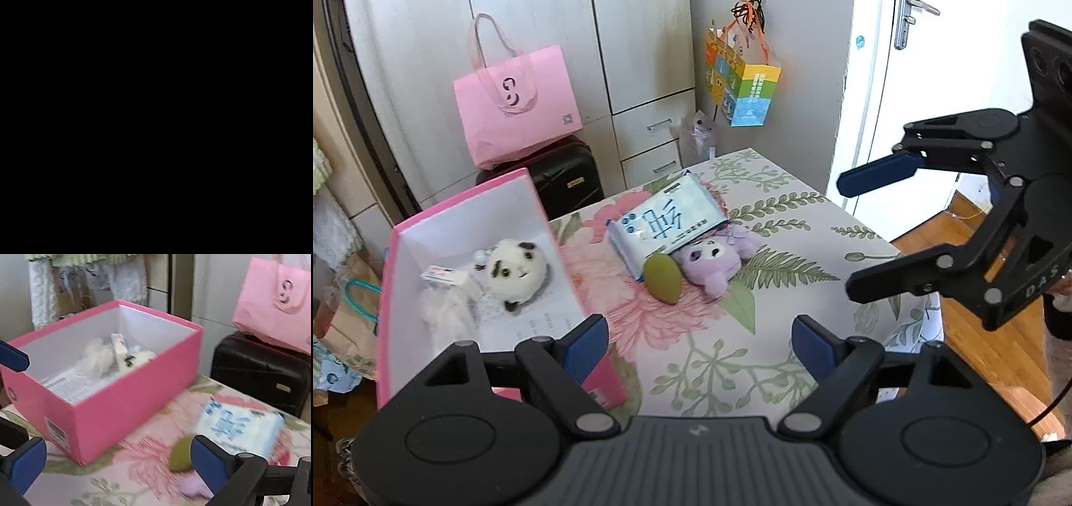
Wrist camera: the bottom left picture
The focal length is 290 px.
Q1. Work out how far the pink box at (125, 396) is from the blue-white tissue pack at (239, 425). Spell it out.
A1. One hundred fifty-six millimetres.

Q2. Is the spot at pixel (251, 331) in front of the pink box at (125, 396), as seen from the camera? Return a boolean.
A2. False

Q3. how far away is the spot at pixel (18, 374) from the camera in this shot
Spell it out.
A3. Three hundred seventy-eight millimetres.

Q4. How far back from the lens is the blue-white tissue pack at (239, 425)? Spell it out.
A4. Three hundred seventy-six millimetres.

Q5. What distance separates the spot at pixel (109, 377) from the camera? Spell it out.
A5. Five hundred forty-four millimetres.

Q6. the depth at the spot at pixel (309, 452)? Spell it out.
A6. Four hundred nine millimetres.

